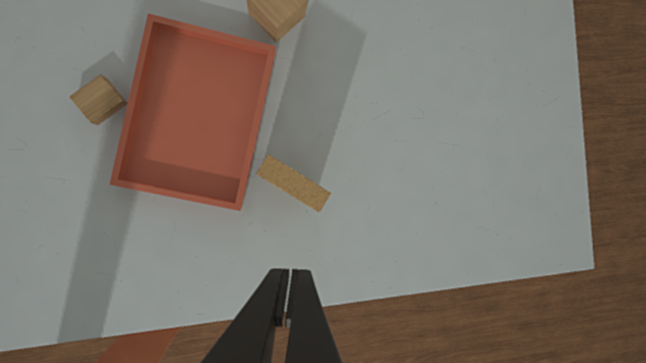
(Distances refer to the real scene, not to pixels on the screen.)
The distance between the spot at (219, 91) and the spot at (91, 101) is 0.140 m.
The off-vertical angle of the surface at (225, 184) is 90 deg.
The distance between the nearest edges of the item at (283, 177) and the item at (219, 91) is 0.012 m.
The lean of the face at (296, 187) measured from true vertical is 90 deg.
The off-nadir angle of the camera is 7 deg.
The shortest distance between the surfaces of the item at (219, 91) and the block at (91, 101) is 0.007 m.
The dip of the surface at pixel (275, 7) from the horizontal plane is 0 deg.
